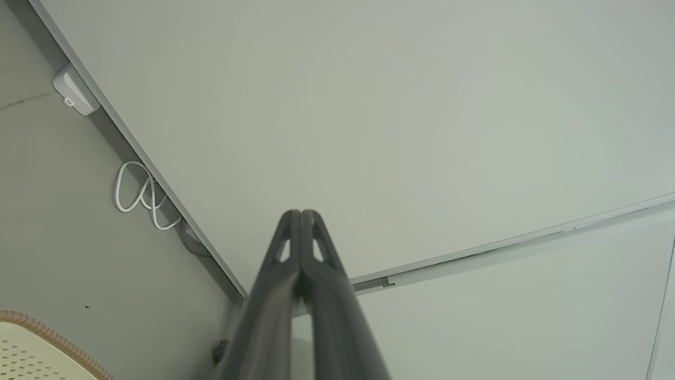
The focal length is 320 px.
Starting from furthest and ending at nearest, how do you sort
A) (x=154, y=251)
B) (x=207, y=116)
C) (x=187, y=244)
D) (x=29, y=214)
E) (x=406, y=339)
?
(x=406, y=339) > (x=187, y=244) > (x=154, y=251) > (x=207, y=116) > (x=29, y=214)

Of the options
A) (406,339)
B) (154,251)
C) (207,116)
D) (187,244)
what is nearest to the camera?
(207,116)

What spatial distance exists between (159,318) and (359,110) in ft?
2.112

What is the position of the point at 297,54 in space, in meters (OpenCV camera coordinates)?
(-0.076, -0.262, 0.619)

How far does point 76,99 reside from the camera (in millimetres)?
631

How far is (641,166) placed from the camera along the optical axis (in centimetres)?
77.1

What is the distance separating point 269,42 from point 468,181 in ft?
1.760

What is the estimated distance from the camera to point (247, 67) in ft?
2.050

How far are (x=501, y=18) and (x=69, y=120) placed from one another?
0.873m

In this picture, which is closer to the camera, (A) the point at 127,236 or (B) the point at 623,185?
(A) the point at 127,236

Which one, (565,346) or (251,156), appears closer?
(251,156)

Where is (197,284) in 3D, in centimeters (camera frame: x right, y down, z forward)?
(-39.1, 26.5, 86.0)

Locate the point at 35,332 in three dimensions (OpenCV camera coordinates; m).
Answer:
(-0.340, 0.161, 0.319)

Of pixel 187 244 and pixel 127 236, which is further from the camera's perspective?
pixel 187 244

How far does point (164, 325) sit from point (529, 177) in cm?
91.2

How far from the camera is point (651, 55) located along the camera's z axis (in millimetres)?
646

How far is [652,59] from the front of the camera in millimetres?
649

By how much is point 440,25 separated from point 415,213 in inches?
16.53

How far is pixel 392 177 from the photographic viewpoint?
76.5 cm

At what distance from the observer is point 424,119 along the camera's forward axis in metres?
0.698

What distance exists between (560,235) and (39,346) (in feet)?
3.497

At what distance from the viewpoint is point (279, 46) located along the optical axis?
61.0 cm

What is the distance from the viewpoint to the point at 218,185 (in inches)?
29.86
